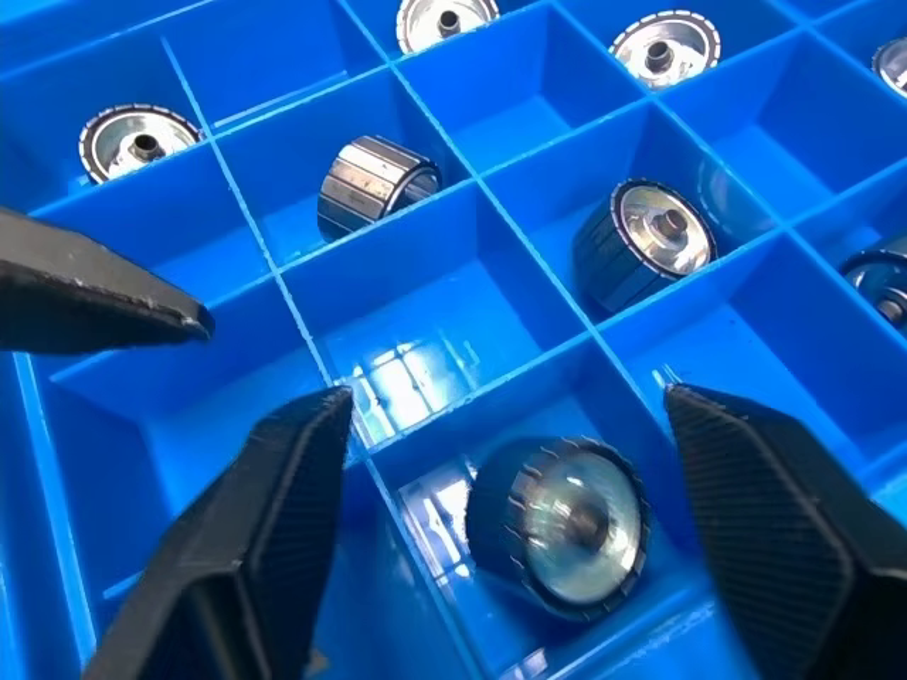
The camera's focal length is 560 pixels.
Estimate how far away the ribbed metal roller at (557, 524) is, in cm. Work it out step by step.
Real size ≈ 3.3 cm
Opposite edges: (531, 599), (588, 439)
Size in the image = sqrt((588 - 531)^2 + (599 - 439)^2) = 170 px
Depth = focal length * real size / size in the image = 560 * 3.3 / 170 = 10.9 cm
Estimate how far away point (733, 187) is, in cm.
14.1
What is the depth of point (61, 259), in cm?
8.7
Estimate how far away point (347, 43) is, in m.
0.184
